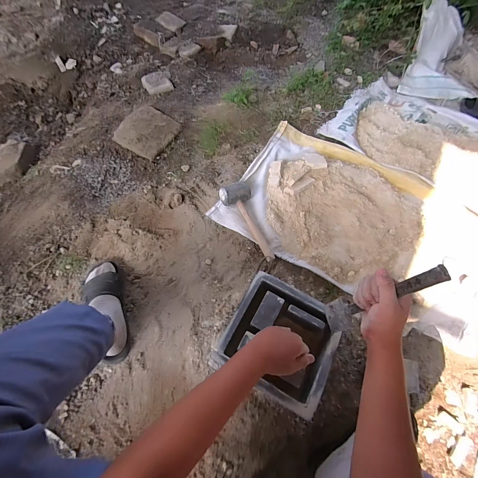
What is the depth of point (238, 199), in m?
0.768
